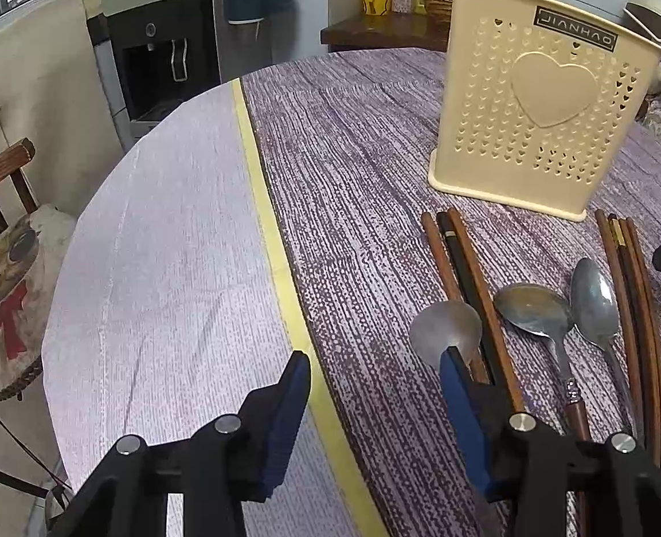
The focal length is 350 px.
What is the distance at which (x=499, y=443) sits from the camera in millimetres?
64

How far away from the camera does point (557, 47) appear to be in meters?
0.138

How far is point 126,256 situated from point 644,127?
2.298 ft

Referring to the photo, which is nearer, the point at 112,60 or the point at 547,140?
the point at 547,140

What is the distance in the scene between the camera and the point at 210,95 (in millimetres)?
386

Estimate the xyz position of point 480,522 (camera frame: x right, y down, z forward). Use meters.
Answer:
(0.058, 0.106, 0.107)

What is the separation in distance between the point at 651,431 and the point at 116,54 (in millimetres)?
1062

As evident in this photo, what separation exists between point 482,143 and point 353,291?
0.133 m

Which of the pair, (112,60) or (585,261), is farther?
(112,60)

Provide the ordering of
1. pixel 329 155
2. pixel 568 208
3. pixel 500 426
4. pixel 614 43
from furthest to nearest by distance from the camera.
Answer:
pixel 329 155, pixel 568 208, pixel 614 43, pixel 500 426

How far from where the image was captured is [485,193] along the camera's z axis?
0.236 meters

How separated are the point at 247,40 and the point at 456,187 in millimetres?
661

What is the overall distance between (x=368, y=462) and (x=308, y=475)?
0.026 metres

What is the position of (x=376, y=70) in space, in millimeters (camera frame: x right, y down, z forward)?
(57, -274, 429)

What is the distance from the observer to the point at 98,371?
0.161 m

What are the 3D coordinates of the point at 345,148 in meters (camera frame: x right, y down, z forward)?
(0.012, -0.102, 0.287)

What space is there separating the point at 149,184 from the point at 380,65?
0.362m

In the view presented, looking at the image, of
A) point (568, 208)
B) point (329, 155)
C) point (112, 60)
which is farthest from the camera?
point (112, 60)

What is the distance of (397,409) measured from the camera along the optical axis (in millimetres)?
146

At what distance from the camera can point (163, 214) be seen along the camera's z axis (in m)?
0.241

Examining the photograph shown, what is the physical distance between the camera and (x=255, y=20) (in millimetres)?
575

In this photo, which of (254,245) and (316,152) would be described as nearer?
(254,245)

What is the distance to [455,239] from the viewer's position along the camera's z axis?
0.669 ft
